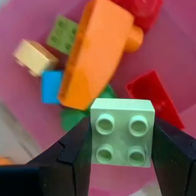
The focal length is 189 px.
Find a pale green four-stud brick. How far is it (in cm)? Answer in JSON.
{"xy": [123, 132], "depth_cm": 9.5}
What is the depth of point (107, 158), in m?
0.099
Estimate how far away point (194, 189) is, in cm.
6.0
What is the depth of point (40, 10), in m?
0.207
